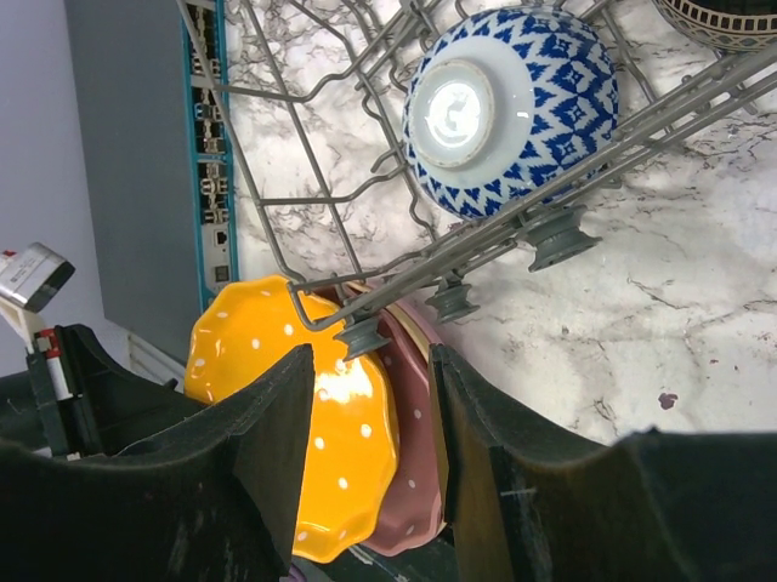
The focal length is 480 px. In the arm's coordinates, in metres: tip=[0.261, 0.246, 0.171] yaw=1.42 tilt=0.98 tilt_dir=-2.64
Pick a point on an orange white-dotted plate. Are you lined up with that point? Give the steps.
Orange white-dotted plate: pixel (249, 327)
Spot straight below the gripper: (572, 296)
Error right in the picture ≈ -0.207 m
Error up in the picture ≈ -0.034 m
Picture right, in the arm's axes = (cos(yaw), sin(yaw)) = (cos(1.42), sin(1.42)) = (0.150, 0.989)
Picture up, in the arm's axes = (-sin(yaw), cos(yaw)) = (-0.989, 0.150)
Move = error right × picture right + error up × picture up = -0.207 × (0.150, 0.989) + (-0.034) × (-0.989, 0.150) = (0.003, -0.210) m
Target = tip + move = (0.261, 0.246) + (0.003, -0.210) = (0.264, 0.036) m
Length of the move = √(0.003² + (-0.210)²) = 0.210 m
Lined up (within 0.02 m)? 0.210 ≥ 0.02, so no
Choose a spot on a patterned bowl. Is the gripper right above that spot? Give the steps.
Patterned bowl: pixel (511, 102)
Spot straight below the gripper: (572, 296)
Error right in the picture ≈ -0.007 m
Error up in the picture ≈ 0.094 m
Picture right, in the arm's axes = (cos(yaw), sin(yaw)) = (cos(1.42), sin(1.42)) = (0.150, 0.989)
Picture up, in the arm's axes = (-sin(yaw), cos(yaw)) = (-0.989, 0.150)
Move = error right × picture right + error up × picture up = -0.007 × (0.150, 0.989) + 0.094 × (-0.989, 0.150) = (-0.094, 0.007) m
Target = tip + move = (0.261, 0.246) + (-0.094, 0.007) = (0.167, 0.253) m
Length of the move = √((-0.094)² + 0.007²) = 0.094 m
Lined up (within 0.02 m)? 0.094 ≥ 0.02, so no
